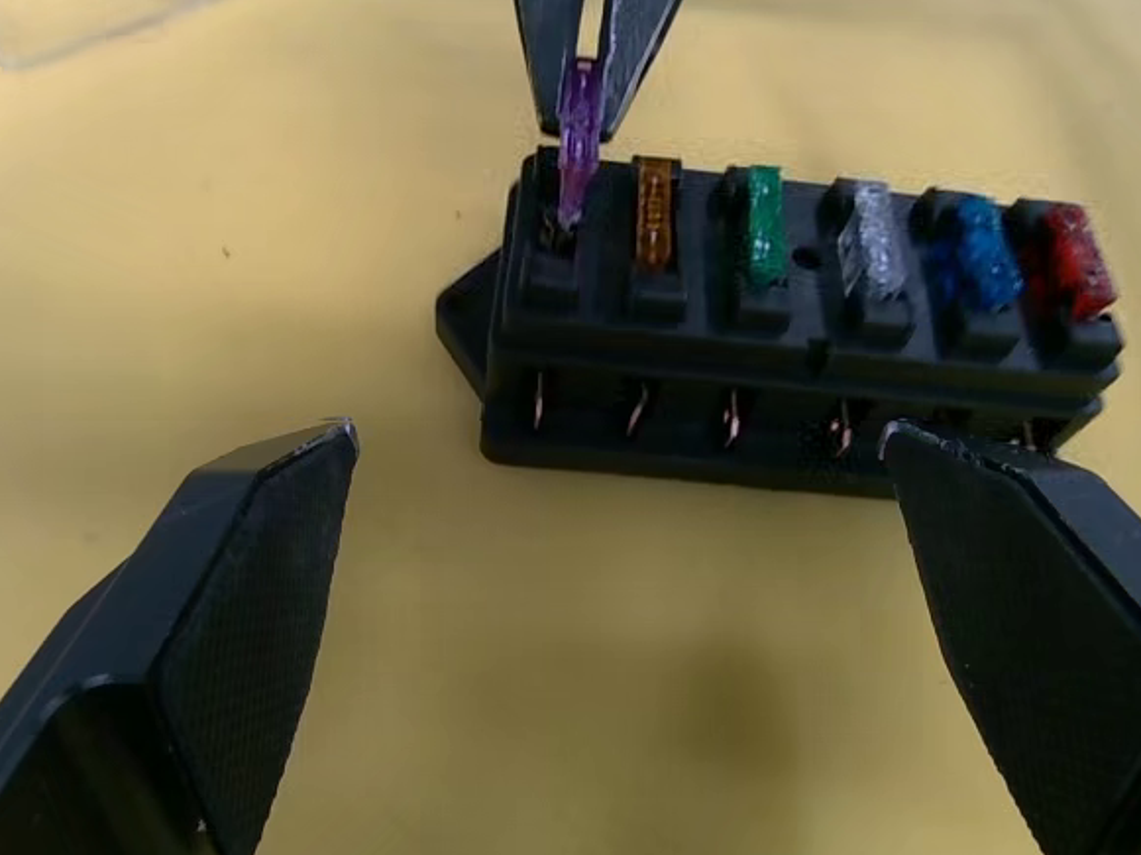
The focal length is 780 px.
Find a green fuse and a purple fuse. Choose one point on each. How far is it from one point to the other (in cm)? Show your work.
Green fuse: pixel (762, 250), depth ≈ 11.0 cm
Purple fuse: pixel (582, 83), depth ≈ 10.1 cm
Difference across the image ≈ 3.3 cm
Depth difference = 11.0 − 10.1 = 0.9 cm
Straight-line distance = √(difference across the image² + depth difference²) = √(3.3² + 0.9²) = 3.4 cm
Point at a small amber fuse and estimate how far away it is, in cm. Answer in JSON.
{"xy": [652, 256], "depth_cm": 10.9}
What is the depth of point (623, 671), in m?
0.11
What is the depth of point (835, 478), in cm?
12.1
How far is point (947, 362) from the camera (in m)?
0.11
